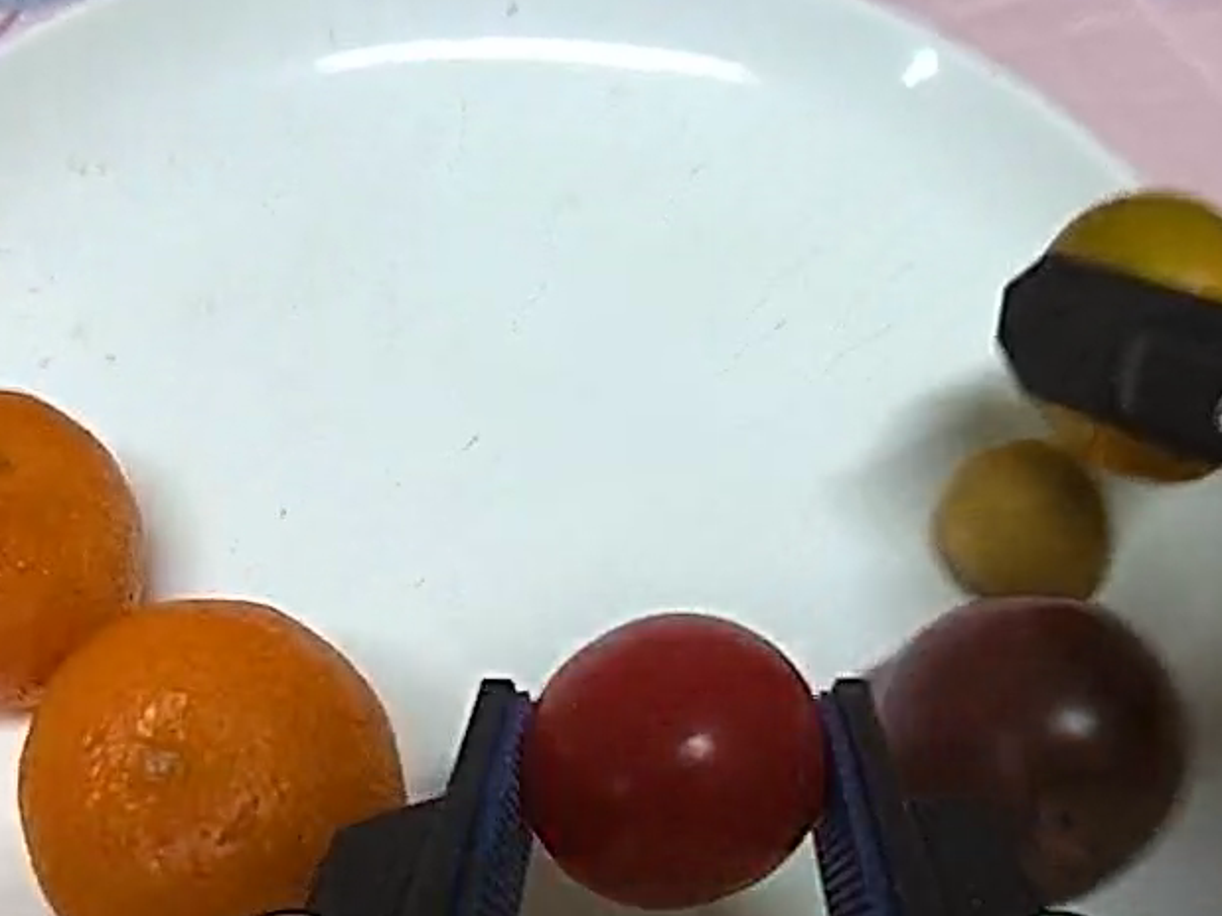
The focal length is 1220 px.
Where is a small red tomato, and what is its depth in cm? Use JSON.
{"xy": [680, 747], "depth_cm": 10.0}
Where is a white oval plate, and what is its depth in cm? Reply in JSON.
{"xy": [492, 293], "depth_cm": 20.9}
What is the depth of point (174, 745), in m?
0.114
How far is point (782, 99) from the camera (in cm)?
24.0
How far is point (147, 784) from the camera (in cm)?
11.2
